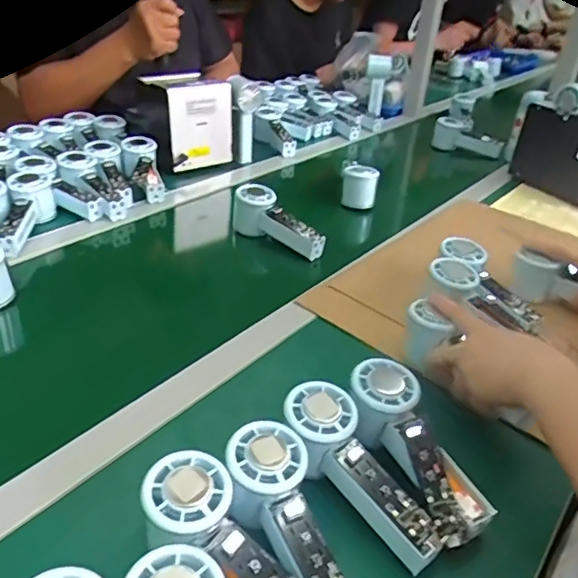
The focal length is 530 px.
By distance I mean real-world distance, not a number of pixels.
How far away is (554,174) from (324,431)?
2.477 ft

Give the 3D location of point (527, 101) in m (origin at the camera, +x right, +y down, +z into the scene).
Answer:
(0.434, -0.340, 0.968)

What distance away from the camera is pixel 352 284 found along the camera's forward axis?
0.643m

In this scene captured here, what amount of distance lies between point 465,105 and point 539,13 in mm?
1600

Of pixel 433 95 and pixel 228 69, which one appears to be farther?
pixel 433 95

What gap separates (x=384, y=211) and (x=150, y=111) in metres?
0.782

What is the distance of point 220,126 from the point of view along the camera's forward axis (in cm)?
91.4

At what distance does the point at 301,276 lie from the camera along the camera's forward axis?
72.7 cm

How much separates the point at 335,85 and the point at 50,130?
0.720 meters

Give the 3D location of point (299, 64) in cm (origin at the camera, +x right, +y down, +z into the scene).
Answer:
(3.1, -65.3, 154.8)

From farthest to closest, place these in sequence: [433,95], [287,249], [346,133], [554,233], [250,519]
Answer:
1. [433,95]
2. [346,133]
3. [554,233]
4. [287,249]
5. [250,519]

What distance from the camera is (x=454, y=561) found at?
1.257 ft

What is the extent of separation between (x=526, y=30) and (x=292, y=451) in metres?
2.402

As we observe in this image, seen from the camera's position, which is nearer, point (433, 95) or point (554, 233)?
point (554, 233)

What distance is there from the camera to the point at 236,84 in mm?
916

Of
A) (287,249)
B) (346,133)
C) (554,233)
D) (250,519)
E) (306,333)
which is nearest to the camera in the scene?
(250,519)

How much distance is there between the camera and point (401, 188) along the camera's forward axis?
144.9 centimetres

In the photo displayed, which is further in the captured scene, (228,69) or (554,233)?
(228,69)

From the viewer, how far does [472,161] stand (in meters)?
1.098

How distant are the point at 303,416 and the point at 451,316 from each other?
0.201m

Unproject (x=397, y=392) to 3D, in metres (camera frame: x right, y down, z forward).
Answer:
(0.089, 0.085, 0.434)

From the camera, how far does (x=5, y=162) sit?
2.624 feet

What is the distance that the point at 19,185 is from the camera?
716 mm
